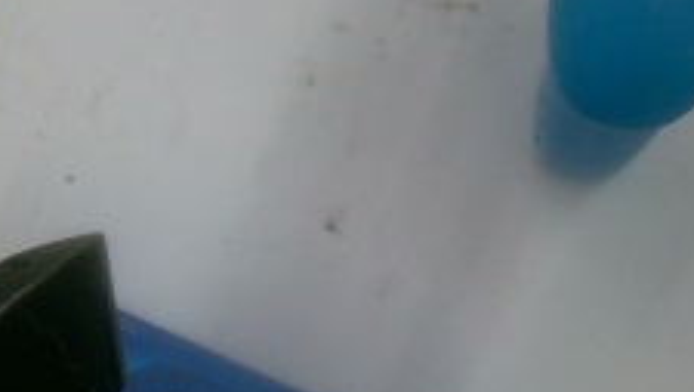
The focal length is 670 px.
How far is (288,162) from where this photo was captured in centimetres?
35.5

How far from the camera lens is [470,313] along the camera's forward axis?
0.325 m

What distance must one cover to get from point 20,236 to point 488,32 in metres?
0.285

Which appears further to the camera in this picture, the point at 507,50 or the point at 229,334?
the point at 229,334

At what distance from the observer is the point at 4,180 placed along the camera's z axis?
1.308 feet

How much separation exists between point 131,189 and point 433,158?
0.168 meters

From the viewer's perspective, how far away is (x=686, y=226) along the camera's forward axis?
0.304 metres

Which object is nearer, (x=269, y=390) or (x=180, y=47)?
(x=269, y=390)

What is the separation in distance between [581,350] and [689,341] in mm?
49

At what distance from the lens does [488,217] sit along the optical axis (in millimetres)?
326

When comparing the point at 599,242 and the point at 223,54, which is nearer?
the point at 599,242

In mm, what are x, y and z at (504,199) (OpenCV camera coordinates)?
(77, 2, 325)

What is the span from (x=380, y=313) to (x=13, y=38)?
267 mm

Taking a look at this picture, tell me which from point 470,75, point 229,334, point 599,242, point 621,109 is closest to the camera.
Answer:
point 621,109

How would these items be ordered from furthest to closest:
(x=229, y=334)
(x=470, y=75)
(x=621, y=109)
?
(x=229, y=334), (x=470, y=75), (x=621, y=109)

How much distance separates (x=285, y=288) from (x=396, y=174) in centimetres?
8.3

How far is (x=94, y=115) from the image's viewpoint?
38.7cm

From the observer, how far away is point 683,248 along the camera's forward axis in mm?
303

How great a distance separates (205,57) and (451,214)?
159 mm

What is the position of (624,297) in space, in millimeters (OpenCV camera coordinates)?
(131, 48, 308)

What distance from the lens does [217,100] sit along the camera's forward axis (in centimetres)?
36.8

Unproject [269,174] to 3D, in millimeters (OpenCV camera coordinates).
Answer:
(-40, -11, 357)

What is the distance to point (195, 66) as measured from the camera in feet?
1.222
